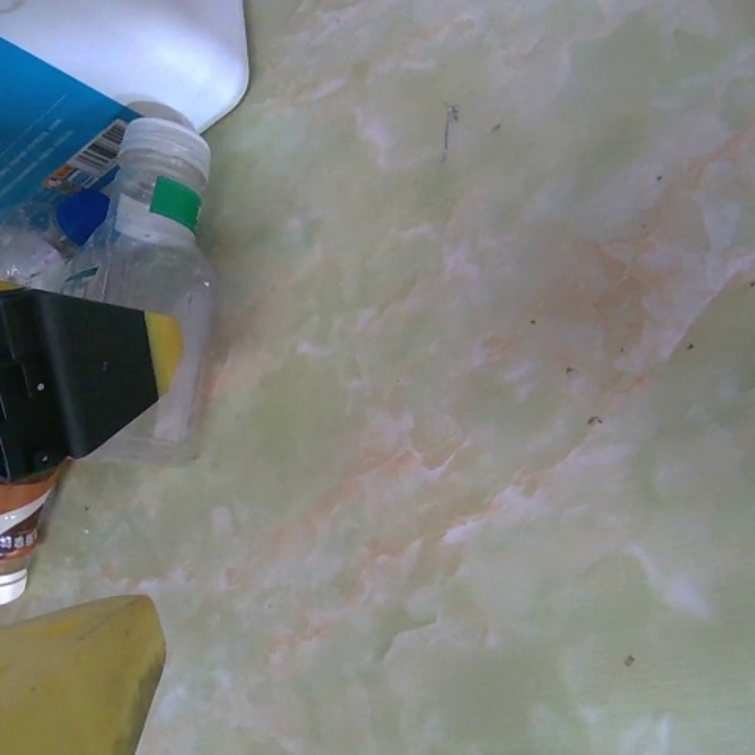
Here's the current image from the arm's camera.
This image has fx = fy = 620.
Query: Relative to where the hand is now, is the brown bottle at (3, 527) left or right?
Result: That's left.
Query: How much more must the gripper move forward for its fingers to be level with the brown bottle at (3, 527)?
Result: Approximately 18.9 centimetres.
